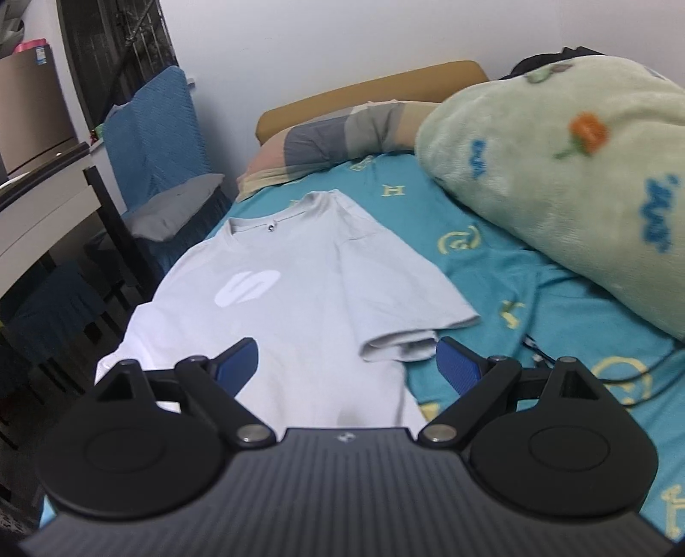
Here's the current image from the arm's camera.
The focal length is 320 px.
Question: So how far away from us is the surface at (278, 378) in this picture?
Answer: About 251mm.

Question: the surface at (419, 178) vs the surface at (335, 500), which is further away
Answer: The surface at (419, 178) is the more distant one.

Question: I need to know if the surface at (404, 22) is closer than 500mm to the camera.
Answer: no

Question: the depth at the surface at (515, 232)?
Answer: It's roughly 340mm from the lens.

